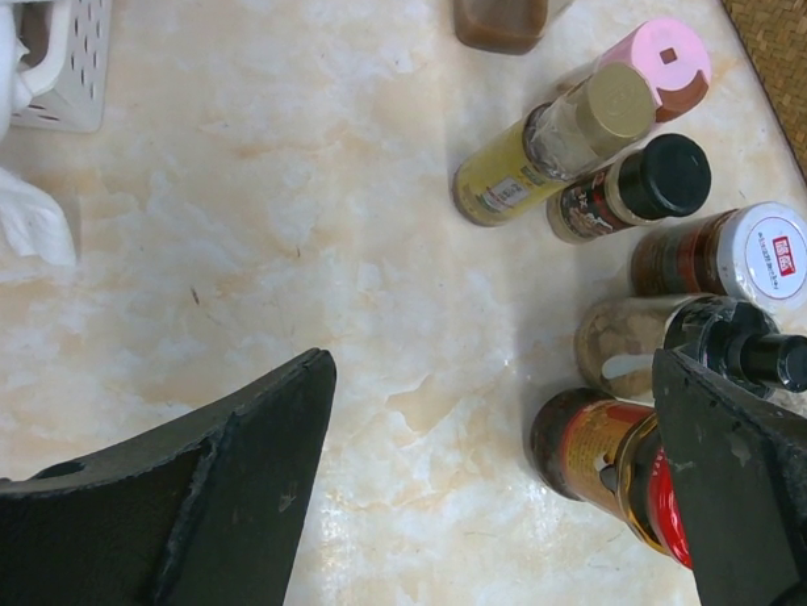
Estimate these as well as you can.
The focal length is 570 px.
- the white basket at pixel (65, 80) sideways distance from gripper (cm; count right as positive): -16.9
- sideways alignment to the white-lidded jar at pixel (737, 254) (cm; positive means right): 12.7
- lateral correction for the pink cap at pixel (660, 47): right
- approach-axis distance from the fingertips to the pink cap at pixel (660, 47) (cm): 18.2
